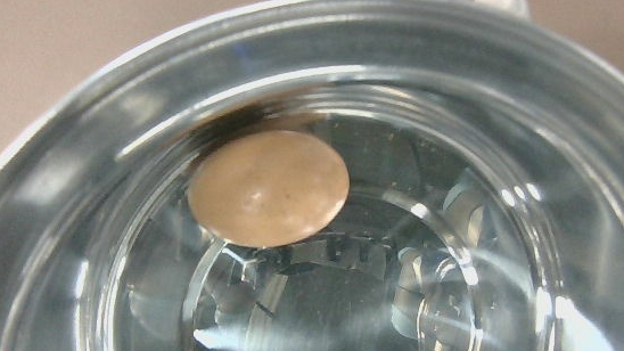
the tan egg at pixel (270,188) width:
5.7 cm
